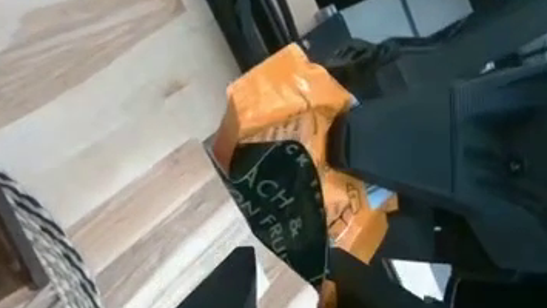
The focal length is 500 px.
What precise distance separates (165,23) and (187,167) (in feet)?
0.449

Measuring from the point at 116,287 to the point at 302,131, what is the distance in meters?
0.325

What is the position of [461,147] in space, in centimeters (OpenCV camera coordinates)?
(5.1, -0.2, 13.9)

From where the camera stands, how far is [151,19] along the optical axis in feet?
1.507

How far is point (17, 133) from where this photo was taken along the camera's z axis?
1.155 feet

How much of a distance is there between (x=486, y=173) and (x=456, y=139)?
0.015 metres

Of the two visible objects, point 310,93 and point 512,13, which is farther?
point 512,13

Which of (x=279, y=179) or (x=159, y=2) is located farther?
(x=159, y=2)

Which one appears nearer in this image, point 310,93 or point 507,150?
point 310,93

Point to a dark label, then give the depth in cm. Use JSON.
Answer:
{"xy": [282, 205], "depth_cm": 10.2}

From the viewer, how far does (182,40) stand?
1.586 ft

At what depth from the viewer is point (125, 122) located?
1.383 feet

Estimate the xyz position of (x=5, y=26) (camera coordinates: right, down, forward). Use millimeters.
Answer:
(-198, -94, 359)

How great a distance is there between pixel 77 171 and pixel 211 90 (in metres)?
0.168

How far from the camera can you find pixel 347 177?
12.7 cm

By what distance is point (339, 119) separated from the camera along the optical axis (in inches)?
4.83

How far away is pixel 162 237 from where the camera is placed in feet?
1.406

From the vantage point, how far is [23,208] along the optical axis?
1.126ft
